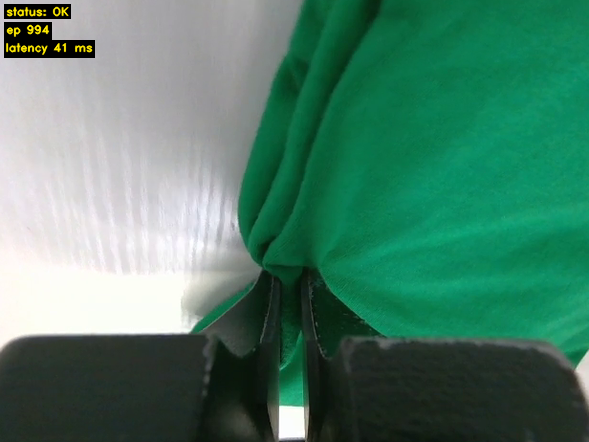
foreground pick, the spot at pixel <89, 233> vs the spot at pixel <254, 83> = the spot at pixel <254, 83>
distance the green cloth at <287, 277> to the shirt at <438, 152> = 61mm
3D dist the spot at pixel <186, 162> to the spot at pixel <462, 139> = 83mm
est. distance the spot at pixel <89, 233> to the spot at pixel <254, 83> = 80mm
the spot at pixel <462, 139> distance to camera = 110mm
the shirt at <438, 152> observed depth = 111mm
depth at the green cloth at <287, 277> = 122mm
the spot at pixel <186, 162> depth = 115mm
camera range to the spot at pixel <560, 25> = 92mm
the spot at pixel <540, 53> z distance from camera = 97mm
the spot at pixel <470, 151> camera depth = 113mm
